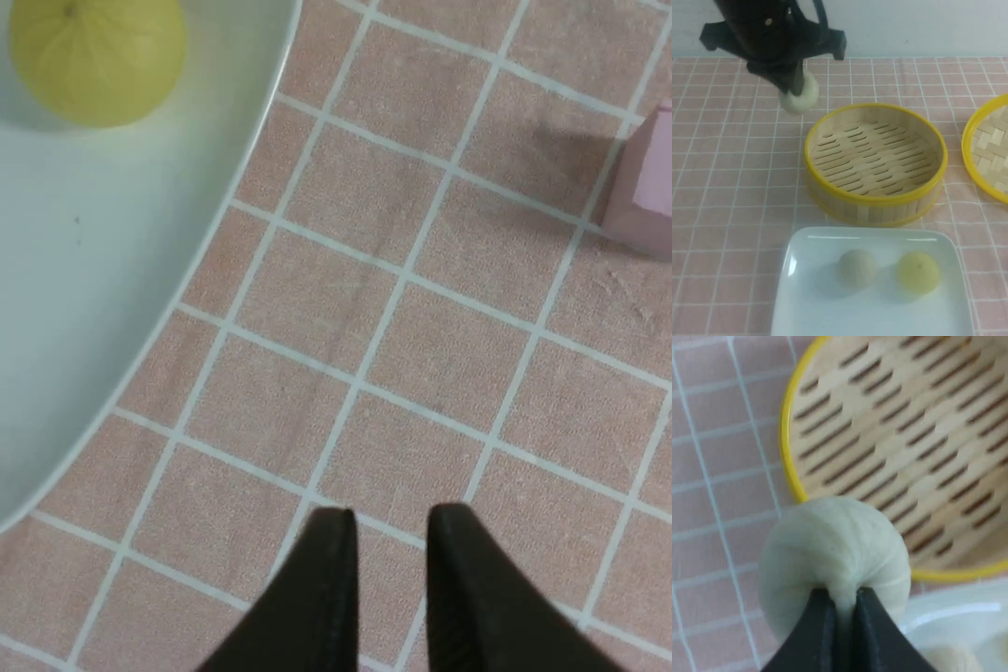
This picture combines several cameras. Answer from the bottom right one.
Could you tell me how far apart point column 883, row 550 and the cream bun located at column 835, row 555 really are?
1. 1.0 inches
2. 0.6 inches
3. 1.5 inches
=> 2
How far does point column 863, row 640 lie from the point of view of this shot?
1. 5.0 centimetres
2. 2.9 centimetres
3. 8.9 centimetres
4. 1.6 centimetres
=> 3
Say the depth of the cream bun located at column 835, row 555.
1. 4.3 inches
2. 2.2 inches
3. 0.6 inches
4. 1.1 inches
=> 1
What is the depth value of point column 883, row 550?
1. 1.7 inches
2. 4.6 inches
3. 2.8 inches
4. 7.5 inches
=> 2
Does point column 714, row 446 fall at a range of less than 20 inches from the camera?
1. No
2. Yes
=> 2
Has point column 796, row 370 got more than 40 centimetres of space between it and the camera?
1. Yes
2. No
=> 2
